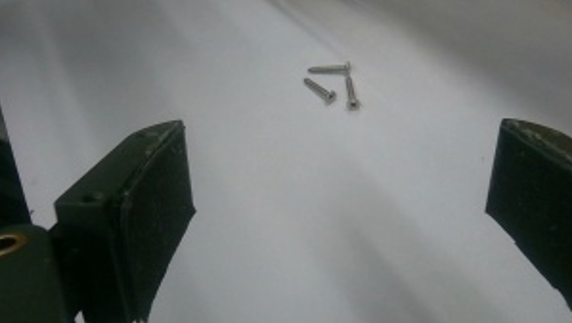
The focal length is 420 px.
Say the depth of pixel x=35, y=201. I need it in cm. Reply in plain English.
About 22.9 cm from the camera.

Report the depth value at pixel x=278, y=322. I need it in cm. Reply in plain English.
Around 16.1 cm.

how far between pixel x=278, y=322 and pixel x=83, y=163
I need it in cm. Reply in plain English.
About 14.7 cm.

Compute the depth of pixel x=83, y=163 in camera coordinates. I need it in cm. Reply in plain English.
Maybe 23.7 cm.

Of pixel x=255, y=320 and pixel x=452, y=106, is the latter farther from the camera? (Y/N)
Y

Range to pixel x=60, y=50 in cm? Reply in plain English.
The camera is 30.9 cm from pixel x=60, y=50.

Is pixel x=310, y=247 at less than 43 cm from the camera? (Y/N)
Y

